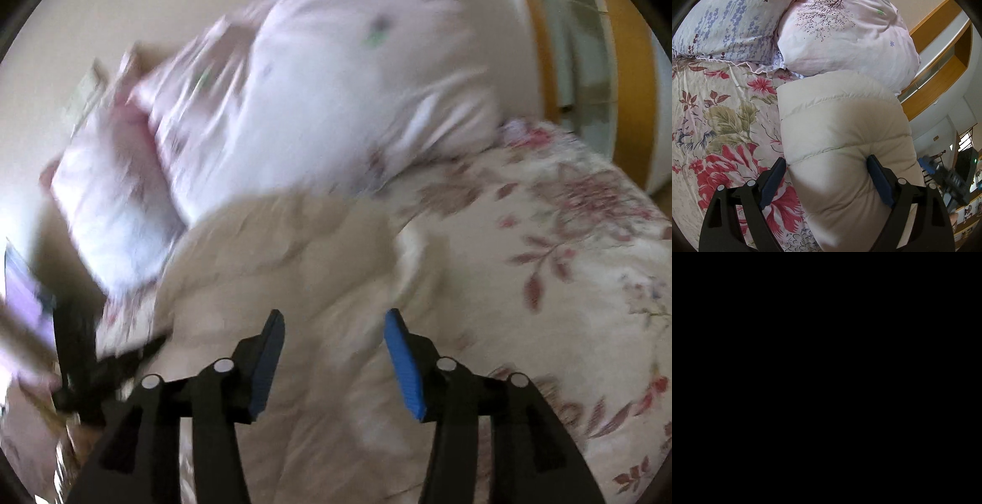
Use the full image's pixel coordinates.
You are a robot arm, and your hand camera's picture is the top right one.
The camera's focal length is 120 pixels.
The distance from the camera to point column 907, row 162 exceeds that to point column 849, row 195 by 25 mm.
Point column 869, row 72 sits 257 mm from the camera.
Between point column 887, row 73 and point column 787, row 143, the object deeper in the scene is point column 887, row 73.
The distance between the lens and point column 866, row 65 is 242 mm.
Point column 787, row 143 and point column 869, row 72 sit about 249 mm from each other.
